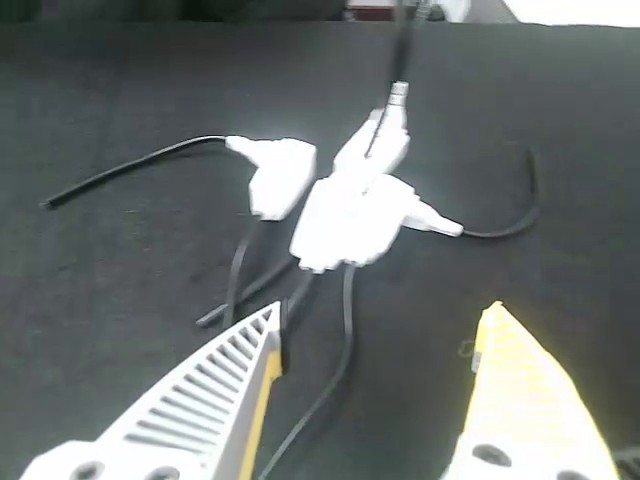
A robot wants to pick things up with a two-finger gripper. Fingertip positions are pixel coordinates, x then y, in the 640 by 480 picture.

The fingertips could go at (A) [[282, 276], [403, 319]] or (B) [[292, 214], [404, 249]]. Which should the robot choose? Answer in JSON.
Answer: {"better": "B", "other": "slips"}

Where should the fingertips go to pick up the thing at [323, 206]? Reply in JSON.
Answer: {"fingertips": [[298, 208], [408, 245]]}

